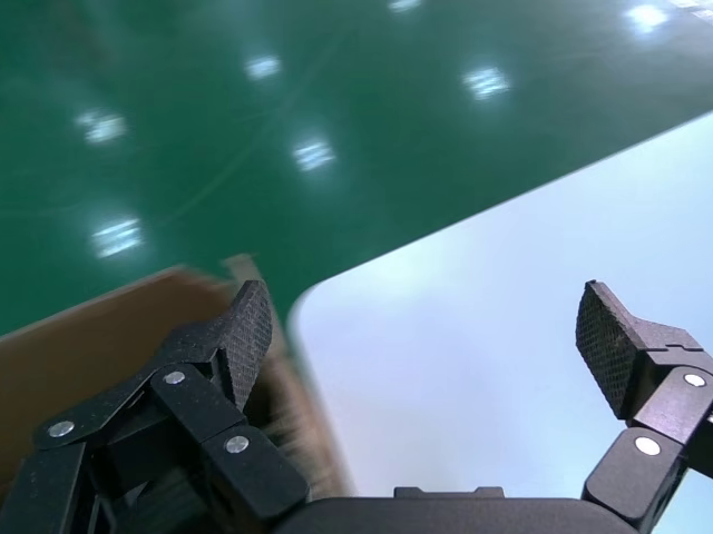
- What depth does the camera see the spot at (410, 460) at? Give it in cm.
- Approximately 39.6 cm.
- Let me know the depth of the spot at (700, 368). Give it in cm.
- Approximately 10.4 cm.
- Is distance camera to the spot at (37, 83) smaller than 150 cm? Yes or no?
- Yes.
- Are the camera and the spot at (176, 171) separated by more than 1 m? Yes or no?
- No.
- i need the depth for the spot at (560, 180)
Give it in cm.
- Approximately 48.5 cm.
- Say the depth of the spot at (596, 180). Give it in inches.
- Approximately 18.8 in.
